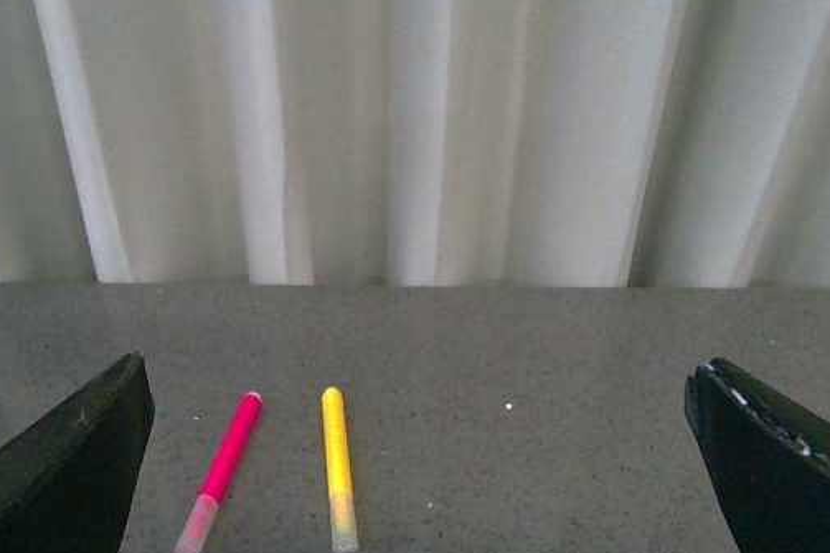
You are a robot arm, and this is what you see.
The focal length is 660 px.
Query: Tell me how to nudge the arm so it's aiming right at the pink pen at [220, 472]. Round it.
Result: 10 centimeters to the left, 29 centimeters down
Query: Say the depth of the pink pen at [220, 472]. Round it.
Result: about 43 centimeters
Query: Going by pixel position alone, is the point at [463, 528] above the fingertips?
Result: no
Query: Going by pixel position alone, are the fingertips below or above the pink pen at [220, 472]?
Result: above
